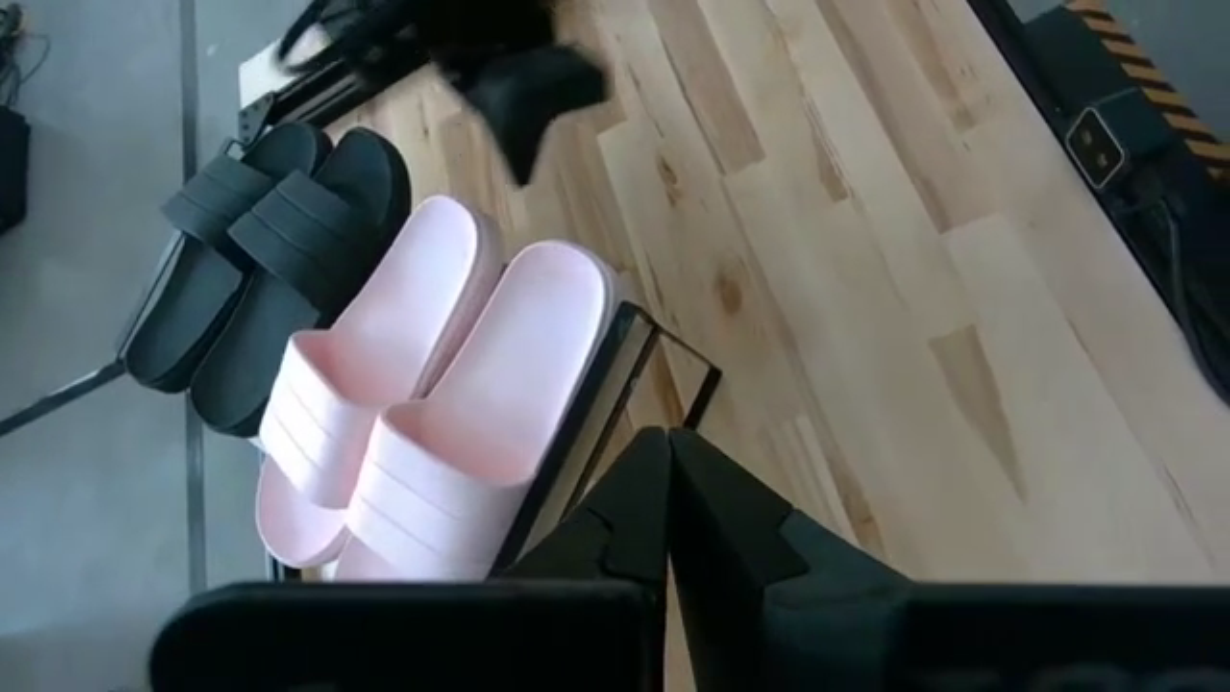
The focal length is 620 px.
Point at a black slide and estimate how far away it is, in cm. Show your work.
Pixel: (314, 233)
Edge pixels: (191, 401), (383, 138)
Apparent span = sqrt((383 - 191)**2 + (401 - 138)**2) = 326 px
Real span ~ 23.6 cm
Depth = focal length * real span / apparent span = 620 * 23.6 / 326 = 44.9 cm
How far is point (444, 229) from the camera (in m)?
0.39
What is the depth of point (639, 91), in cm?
58.0
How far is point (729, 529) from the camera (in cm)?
6.9
